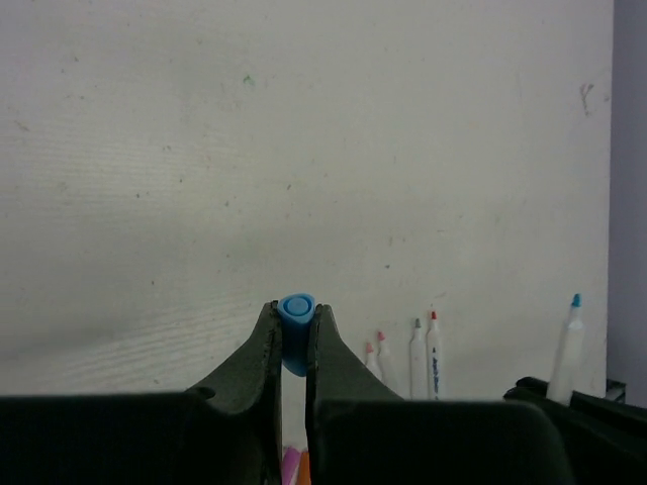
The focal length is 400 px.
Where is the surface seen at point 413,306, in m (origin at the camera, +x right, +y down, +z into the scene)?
(0.071, 0.052, 0.335)

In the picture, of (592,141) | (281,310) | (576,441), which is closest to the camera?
(281,310)

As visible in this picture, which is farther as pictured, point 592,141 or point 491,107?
point 592,141

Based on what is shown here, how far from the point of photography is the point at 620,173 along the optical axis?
60.2 cm

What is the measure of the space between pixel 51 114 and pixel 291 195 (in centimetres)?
13.4

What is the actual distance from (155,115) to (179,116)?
1.3 centimetres

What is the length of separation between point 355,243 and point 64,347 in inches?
7.42

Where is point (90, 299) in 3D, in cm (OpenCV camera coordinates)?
(-11.9, 2.7, 19.4)

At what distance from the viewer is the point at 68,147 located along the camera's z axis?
186mm

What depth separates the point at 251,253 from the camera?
24.5 cm

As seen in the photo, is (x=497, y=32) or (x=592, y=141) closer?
(x=497, y=32)

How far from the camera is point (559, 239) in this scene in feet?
1.610

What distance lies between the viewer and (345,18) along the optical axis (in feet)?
0.916

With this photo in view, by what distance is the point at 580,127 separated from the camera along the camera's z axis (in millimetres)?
513

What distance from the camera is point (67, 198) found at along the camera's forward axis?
0.187m

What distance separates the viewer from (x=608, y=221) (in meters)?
0.584

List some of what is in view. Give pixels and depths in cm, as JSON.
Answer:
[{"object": "stubby blue pen cap", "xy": [295, 321], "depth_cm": 12.1}]

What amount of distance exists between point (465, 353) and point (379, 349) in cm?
11.7
